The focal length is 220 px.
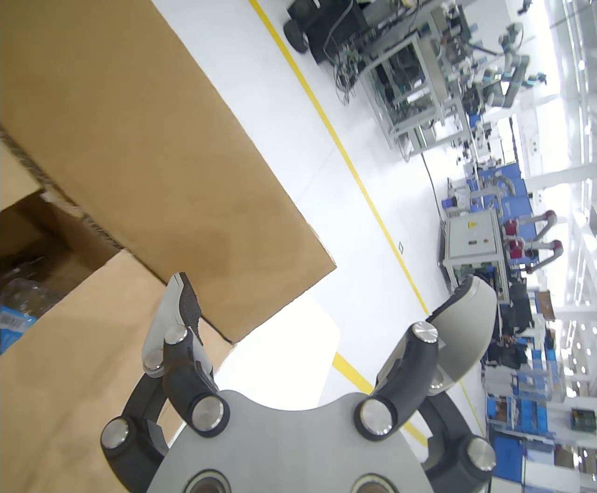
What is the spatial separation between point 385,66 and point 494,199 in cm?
315.8

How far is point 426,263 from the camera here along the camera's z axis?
3169 mm

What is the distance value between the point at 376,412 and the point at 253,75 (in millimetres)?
1725

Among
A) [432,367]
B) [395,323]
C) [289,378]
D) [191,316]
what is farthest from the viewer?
[395,323]

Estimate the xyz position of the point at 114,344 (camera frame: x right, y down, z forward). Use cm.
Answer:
(-11.5, 6.2, 14.2)

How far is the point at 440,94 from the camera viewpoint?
8.390 feet

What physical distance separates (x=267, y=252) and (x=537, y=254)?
209.15 inches

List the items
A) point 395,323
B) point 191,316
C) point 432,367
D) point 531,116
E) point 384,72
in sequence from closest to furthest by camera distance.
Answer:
point 432,367, point 191,316, point 395,323, point 384,72, point 531,116

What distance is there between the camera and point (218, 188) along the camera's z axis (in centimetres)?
15.2

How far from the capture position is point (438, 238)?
3745mm

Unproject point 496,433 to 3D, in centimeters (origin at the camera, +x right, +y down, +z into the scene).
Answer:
(429.2, 393.0, 453.2)

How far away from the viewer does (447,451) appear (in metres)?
0.066

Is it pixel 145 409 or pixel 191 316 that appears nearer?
pixel 145 409

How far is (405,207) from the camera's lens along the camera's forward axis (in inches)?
113.39

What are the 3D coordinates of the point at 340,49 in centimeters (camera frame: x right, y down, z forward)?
(38.9, -169.7, 185.1)

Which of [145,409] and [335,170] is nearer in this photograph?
[145,409]

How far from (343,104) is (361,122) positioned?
333 millimetres

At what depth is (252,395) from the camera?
393 millimetres

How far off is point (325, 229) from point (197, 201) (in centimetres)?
153.3

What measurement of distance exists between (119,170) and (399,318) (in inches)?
101.75

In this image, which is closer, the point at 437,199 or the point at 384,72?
the point at 384,72

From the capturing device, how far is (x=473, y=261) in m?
3.713

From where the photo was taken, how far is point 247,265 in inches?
7.13
